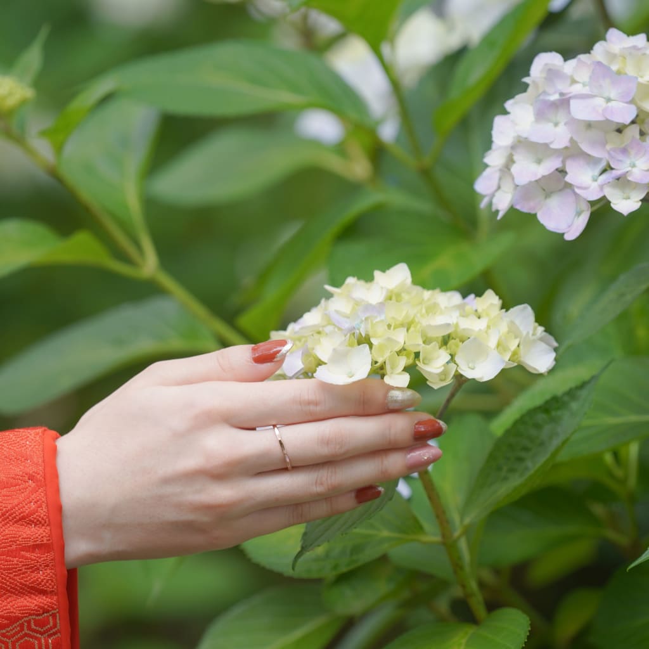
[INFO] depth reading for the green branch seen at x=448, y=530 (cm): 56.0
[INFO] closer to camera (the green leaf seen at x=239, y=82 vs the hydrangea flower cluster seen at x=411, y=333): hydrangea flower cluster
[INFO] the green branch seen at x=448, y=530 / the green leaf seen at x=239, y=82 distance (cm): 30.7
